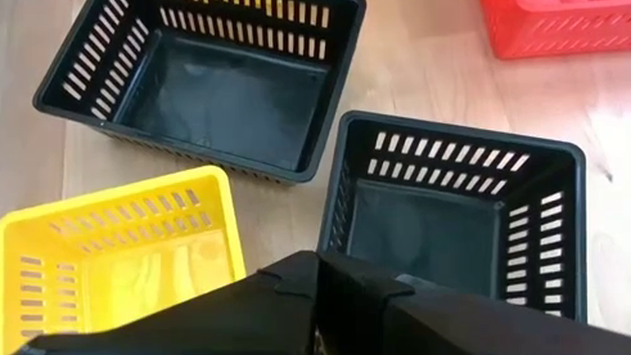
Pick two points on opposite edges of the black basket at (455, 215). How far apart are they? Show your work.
True span ≈ 11.0 cm
Edges: (329, 188), (584, 234)
Span in the image = √((584 − 329)² + (234 − 188)²) = 259 px
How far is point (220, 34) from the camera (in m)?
0.276
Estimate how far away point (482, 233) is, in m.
0.231
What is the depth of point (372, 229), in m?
0.236
